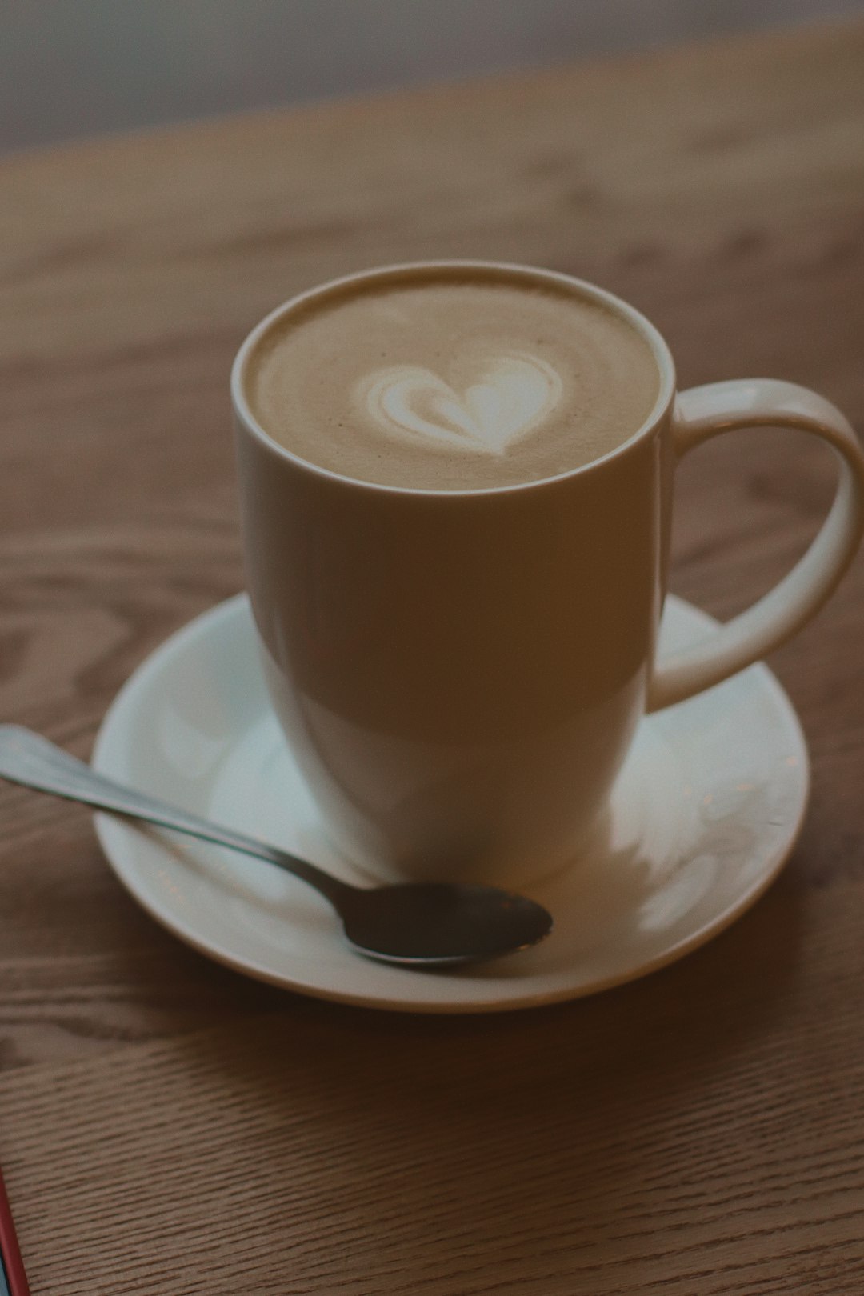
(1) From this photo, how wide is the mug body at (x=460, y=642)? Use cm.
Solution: 7 centimeters.
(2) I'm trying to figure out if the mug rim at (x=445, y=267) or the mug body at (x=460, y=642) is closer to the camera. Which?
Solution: The mug body.
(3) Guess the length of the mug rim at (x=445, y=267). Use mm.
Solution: 89 millimeters.
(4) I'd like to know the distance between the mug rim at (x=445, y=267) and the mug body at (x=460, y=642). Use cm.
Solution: 10 centimeters.
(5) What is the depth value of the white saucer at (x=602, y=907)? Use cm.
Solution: 41 centimeters.
